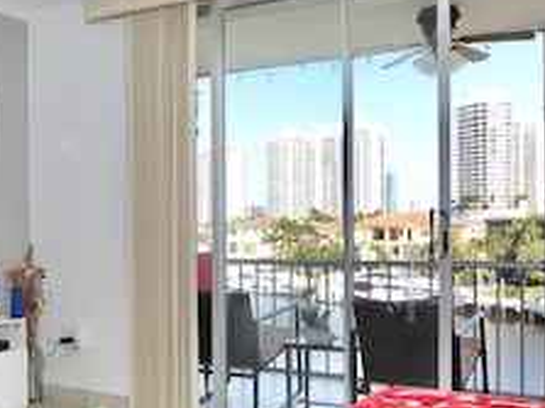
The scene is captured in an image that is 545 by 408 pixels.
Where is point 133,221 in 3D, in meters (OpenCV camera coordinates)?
(-0.86, 0.10, 4.42)

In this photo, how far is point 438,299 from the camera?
13.0 ft

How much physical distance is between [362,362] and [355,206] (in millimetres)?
869

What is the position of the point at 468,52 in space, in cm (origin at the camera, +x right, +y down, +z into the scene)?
(108, -86, 436)

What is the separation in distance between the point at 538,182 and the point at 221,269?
2.18 m

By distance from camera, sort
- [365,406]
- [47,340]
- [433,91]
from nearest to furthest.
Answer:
1. [365,406]
2. [433,91]
3. [47,340]

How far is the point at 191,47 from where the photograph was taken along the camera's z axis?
427 cm

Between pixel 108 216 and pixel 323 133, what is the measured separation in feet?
4.82

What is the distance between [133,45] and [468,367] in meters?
2.70

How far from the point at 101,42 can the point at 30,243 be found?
1445 millimetres

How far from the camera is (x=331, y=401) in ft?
15.2

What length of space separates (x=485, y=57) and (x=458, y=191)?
86 centimetres

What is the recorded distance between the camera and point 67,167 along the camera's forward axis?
4.80 m

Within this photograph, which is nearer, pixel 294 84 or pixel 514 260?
pixel 294 84

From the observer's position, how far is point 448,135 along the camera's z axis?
3.93 meters

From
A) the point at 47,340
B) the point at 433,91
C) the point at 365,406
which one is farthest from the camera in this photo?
the point at 47,340

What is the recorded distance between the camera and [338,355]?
4.40 metres

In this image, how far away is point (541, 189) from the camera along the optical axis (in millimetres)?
5068

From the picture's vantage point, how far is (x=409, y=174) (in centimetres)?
410

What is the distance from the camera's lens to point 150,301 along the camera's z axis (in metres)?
4.38

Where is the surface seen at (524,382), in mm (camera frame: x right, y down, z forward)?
(1666, 1205, 5264)

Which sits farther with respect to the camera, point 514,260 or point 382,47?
point 514,260
